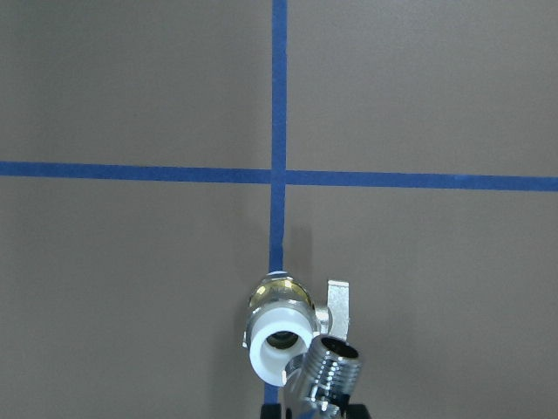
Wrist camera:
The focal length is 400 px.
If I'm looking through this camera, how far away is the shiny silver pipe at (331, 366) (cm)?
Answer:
14.4 centimeters
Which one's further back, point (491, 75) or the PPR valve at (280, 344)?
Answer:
point (491, 75)
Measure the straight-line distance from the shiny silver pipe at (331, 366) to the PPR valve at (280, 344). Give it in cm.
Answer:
6.9 centimeters
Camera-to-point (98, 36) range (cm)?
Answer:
27.2 centimeters
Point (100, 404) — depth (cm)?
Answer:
29.3 centimeters
